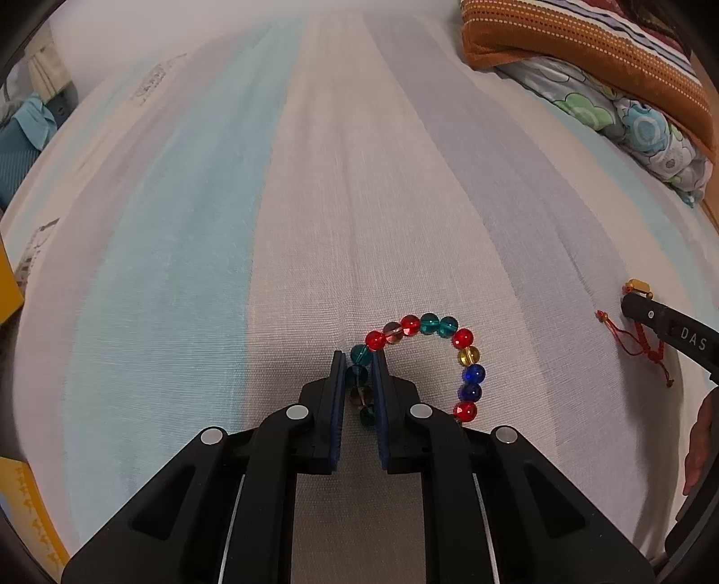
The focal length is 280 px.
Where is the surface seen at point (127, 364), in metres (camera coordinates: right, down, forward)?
(-0.132, 0.039, 0.115)

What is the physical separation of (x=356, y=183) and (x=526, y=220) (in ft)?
0.419

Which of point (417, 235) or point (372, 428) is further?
point (417, 235)

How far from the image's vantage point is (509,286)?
141 mm

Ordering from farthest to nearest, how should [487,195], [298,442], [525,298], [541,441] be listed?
[487,195] → [525,298] → [541,441] → [298,442]

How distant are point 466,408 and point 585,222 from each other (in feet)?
0.667

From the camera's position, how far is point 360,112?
0.241m

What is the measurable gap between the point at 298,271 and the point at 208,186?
0.119 m

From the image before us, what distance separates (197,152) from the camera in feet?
0.684

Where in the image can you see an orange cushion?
(584,50)

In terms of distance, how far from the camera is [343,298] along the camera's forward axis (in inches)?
5.40

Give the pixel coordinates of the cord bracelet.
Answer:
[638, 342]

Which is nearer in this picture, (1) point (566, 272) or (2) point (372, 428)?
(2) point (372, 428)

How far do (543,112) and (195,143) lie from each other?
1.691 feet

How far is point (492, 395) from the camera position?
11.2cm

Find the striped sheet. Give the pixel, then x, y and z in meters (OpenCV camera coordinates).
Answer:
(315,202), at (-0.027, -0.060, 0.171)

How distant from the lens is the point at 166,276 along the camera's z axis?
0.468 feet

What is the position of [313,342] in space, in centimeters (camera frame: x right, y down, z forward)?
(-2.0, 2.1, 12.6)

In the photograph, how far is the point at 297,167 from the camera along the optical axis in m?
0.190

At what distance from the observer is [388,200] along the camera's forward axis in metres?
0.173
